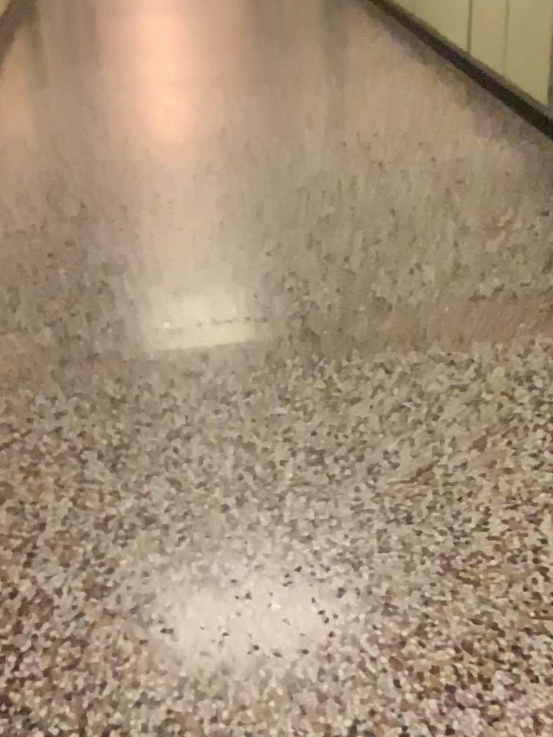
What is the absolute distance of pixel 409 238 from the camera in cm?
366

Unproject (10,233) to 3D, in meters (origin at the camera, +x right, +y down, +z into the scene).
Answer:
(-0.96, -0.49, 3.86)

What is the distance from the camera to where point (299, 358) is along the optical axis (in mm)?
2923

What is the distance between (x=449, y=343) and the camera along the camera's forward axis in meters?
2.96

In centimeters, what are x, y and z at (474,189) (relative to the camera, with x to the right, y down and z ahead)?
(77, -70, 409)

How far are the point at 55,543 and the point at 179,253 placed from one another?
1576 mm

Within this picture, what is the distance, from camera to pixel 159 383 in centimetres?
283

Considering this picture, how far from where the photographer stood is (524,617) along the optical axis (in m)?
1.98

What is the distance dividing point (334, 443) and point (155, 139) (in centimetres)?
262

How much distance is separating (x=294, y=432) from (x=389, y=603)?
0.65 meters

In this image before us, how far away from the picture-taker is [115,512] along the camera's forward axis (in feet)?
7.64

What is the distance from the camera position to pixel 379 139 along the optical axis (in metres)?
4.63

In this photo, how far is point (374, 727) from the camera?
5.80ft

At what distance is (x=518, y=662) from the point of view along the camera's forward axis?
1.88 meters

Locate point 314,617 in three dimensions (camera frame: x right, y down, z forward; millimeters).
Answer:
(72, 466, 2013)
